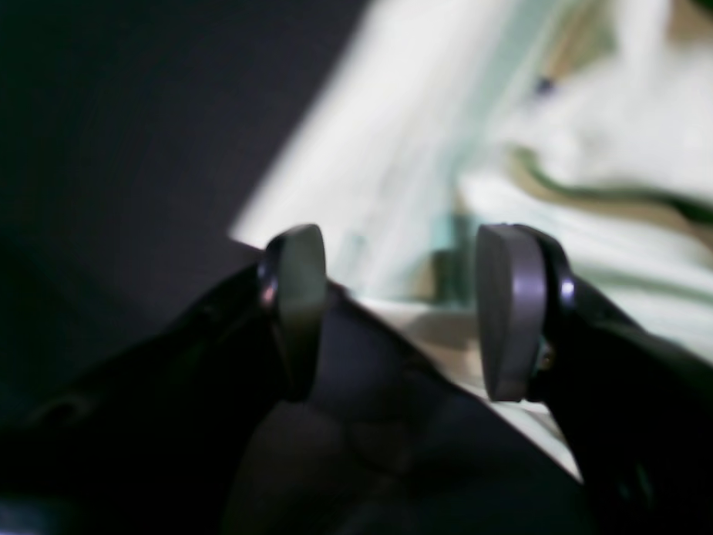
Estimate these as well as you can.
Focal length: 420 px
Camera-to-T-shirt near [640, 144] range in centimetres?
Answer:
It's 12.0 cm away.
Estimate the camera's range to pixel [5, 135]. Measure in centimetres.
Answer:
19.7 cm or so.
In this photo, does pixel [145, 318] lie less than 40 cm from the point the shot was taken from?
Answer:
Yes.
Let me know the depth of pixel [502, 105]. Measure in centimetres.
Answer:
Looks like 13.0 cm.
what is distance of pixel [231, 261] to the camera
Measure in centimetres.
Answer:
Around 18.4 cm.
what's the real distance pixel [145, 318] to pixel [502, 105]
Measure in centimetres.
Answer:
~18.4 cm
